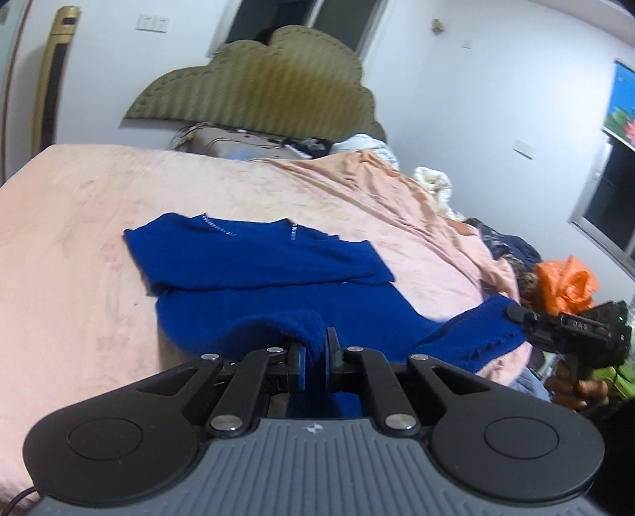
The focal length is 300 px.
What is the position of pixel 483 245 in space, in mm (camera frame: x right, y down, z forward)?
(554, -56, 864)

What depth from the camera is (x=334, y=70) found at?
1.735 metres

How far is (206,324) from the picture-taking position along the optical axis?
0.323 metres

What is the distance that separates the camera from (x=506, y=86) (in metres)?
1.686

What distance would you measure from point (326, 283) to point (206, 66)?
146.8 centimetres

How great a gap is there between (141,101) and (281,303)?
1.440 meters

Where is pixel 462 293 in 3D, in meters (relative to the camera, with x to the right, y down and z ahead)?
(0.358, 0.073, 0.655)

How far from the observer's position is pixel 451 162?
2183 millimetres

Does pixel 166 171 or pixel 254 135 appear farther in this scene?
pixel 254 135

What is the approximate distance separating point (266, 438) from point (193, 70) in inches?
67.32

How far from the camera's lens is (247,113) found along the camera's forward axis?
5.222 feet

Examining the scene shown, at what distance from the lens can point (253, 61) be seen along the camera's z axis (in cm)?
139.6

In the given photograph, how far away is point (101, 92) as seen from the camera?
1.013m

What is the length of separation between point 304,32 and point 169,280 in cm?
181.2

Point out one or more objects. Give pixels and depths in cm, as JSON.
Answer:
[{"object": "orange bag", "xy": [563, 286], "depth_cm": 68.6}, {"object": "pink bedsheet", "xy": [79, 246], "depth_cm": 33.6}, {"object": "small royal-blue knitted sweater", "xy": [254, 273], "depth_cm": 43.7}, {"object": "padded olive headboard", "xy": [258, 83], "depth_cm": 150.5}]

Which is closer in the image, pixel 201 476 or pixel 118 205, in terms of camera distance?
pixel 201 476

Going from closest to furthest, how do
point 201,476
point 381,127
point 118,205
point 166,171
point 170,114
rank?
point 201,476, point 118,205, point 166,171, point 170,114, point 381,127

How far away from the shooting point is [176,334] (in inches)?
11.48
